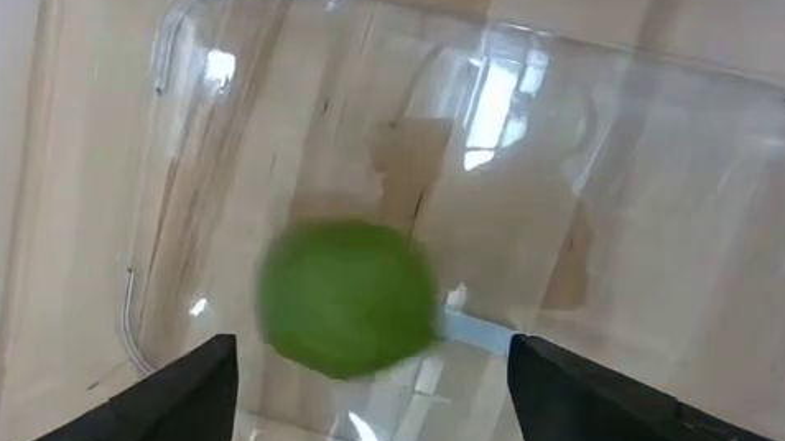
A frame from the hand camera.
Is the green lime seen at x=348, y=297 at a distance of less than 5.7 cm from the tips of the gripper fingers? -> yes
